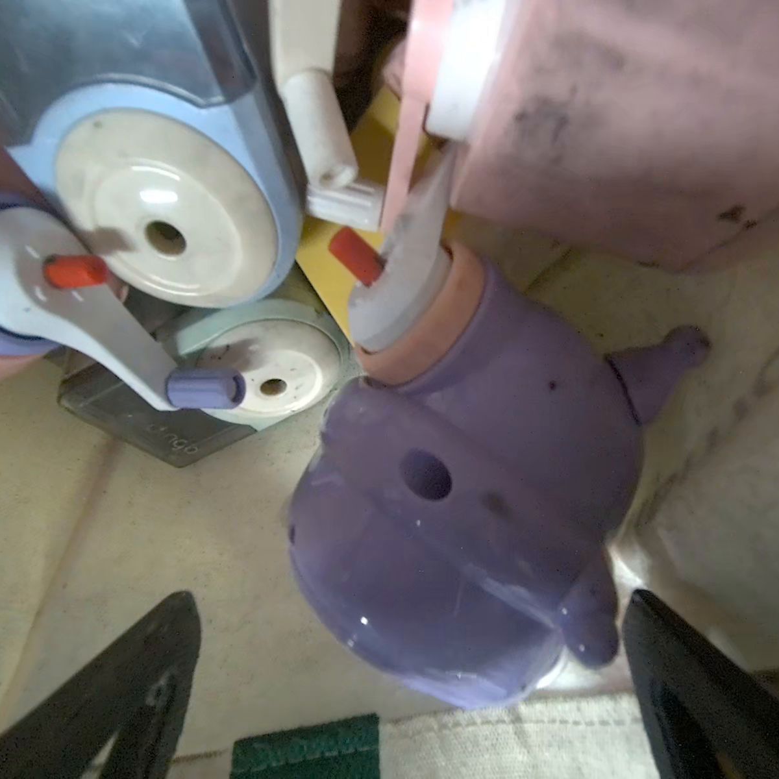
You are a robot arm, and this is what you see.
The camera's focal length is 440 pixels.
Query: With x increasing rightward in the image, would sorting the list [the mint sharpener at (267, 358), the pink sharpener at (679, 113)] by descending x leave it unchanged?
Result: No.
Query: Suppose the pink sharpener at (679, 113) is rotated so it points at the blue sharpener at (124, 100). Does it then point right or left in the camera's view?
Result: Left.
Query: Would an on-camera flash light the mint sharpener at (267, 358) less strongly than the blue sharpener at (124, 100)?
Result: Yes.
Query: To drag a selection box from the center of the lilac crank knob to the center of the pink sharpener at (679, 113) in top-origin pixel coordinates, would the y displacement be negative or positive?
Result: Negative.
